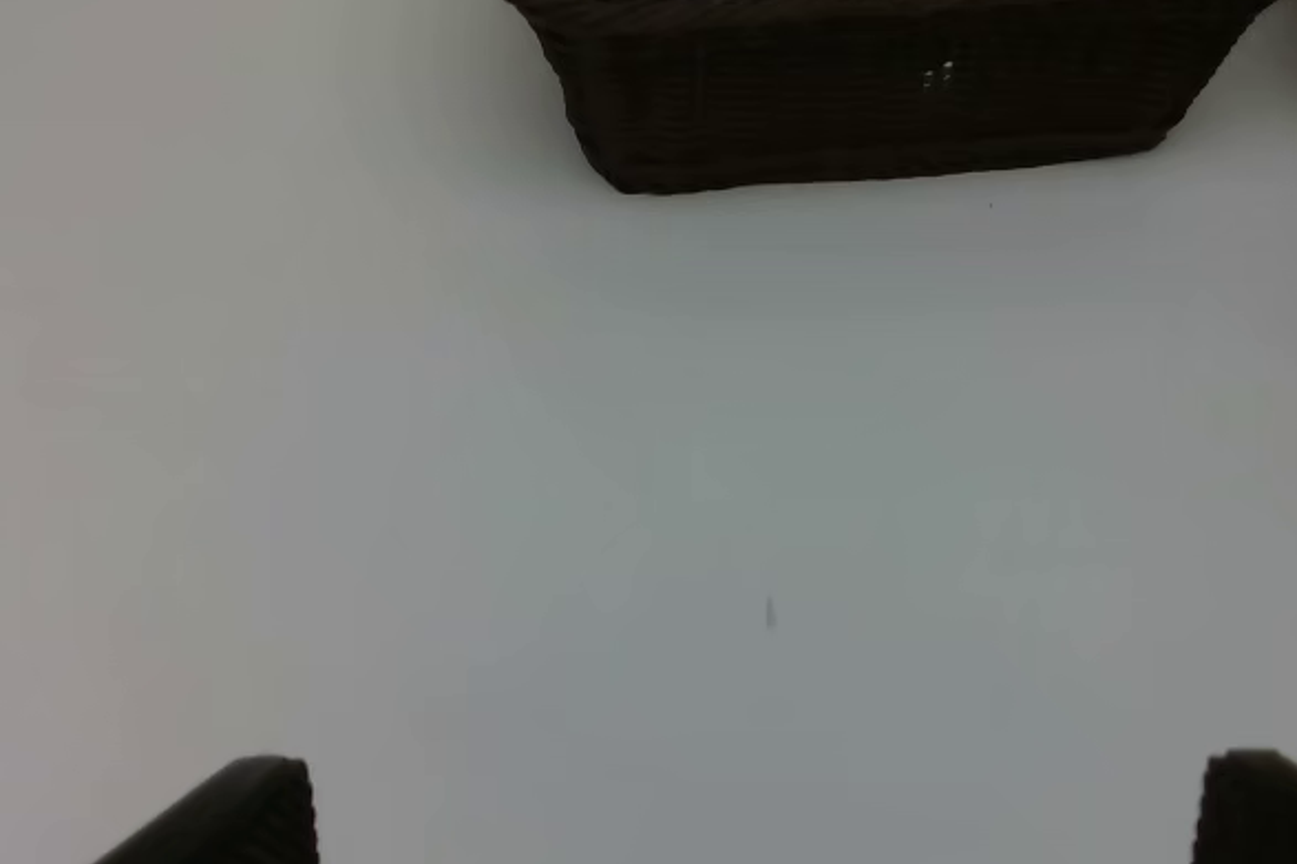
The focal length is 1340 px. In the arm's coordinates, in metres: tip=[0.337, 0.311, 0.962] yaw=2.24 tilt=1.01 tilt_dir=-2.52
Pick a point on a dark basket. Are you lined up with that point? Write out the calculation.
Dark basket: at (884, 87)
Spot straight below the gripper: below the image
Gap right in the image ≈ 0.075 m
Gap up in the image ≈ 0.353 m
Image right, in the arm's axes = (cos(yaw), sin(yaw)) = (cos(2.24), sin(2.24)) = (-0.620, 0.784)
Image up, in the arm's axes = (-sin(yaw), cos(yaw)) = (-0.784, -0.620)
Move = gap right · image right + gap up · image up = 0.075 · (-0.620, 0.784) + 0.353 · (-0.784, -0.620) = (-0.323, -0.160) m
Target = tip + move = (0.337, 0.311) + (-0.323, -0.160) = (0.014, 0.151) m
Length of the move = √((-0.323)² + (-0.160)²) = 0.360 m
Lined up (within 0.02 m)? 0.360 ≥ 0.02, so no
